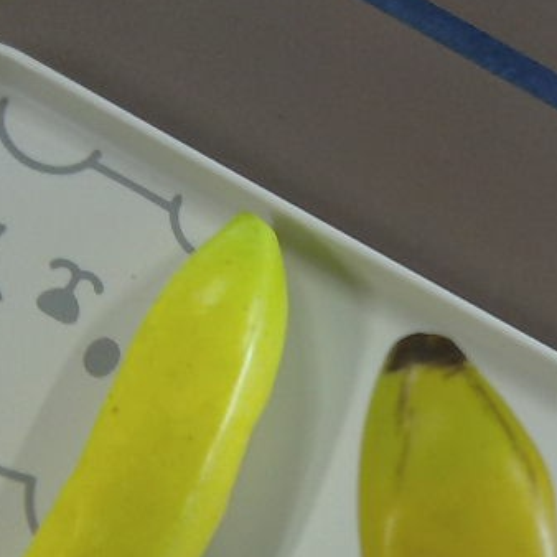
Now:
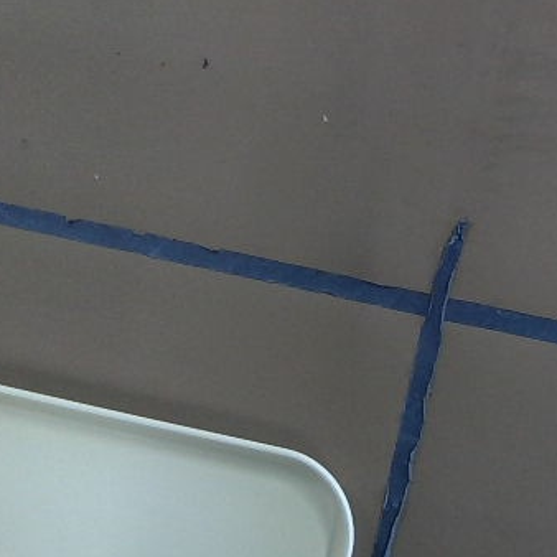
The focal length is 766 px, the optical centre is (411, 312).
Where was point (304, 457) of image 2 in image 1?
out of view
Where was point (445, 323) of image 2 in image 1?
out of view
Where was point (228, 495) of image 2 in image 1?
out of view
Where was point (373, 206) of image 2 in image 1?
out of view
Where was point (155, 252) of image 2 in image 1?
out of view
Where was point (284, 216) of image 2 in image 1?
out of view
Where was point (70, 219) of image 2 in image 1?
out of view
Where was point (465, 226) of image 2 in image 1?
out of view
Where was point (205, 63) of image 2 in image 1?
out of view
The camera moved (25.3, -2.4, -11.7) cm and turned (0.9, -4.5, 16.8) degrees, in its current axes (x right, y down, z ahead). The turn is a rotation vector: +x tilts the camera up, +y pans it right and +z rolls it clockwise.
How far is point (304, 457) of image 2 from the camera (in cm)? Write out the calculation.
Same point in image 1: out of view, so can't triangulate
Depth by eye ≈ 31.1 cm
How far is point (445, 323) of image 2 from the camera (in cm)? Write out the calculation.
Same point in image 1: out of view, so can't triangulate
Depth by eye ≈ 32.6 cm
